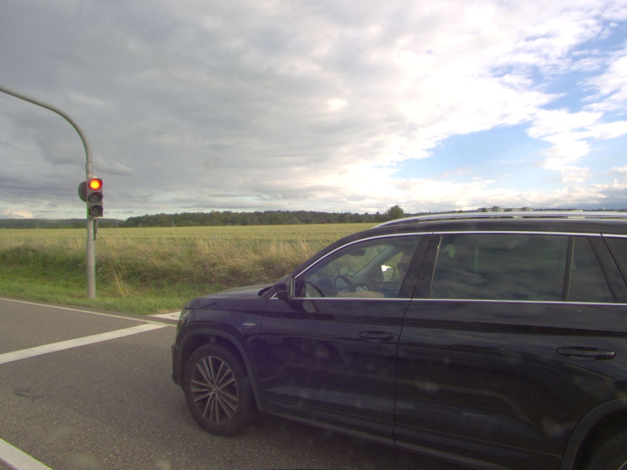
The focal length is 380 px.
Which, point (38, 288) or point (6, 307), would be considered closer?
point (6, 307)

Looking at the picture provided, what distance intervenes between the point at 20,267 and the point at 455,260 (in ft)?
78.7

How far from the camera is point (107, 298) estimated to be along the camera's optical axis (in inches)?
392

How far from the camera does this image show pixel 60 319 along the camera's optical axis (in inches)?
300

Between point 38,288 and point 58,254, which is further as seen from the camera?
point 58,254

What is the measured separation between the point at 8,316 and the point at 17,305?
1.75 meters

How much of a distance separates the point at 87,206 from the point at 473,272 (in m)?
11.8

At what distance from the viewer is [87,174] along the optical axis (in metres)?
11.3

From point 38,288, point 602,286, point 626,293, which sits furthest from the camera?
point 38,288

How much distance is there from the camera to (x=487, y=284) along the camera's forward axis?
215 cm

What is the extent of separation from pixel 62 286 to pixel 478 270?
15884mm

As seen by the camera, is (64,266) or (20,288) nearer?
(20,288)

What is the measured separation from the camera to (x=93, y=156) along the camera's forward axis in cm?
1146

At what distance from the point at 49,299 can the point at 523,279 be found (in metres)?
12.0

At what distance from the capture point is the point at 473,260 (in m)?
2.36

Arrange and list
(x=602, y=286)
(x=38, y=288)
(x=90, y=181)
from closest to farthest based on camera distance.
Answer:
1. (x=602, y=286)
2. (x=90, y=181)
3. (x=38, y=288)

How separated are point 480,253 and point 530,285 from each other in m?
0.30

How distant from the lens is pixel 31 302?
987 centimetres

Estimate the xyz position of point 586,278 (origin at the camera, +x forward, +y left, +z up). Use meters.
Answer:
(2.04, -1.42, -0.22)

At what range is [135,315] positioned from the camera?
27.0 ft

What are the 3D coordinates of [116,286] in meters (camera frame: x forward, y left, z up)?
(14.54, 7.56, -1.91)

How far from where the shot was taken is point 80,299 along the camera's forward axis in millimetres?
10035

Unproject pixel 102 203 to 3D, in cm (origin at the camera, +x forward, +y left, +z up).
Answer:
(1133, 631, 89)
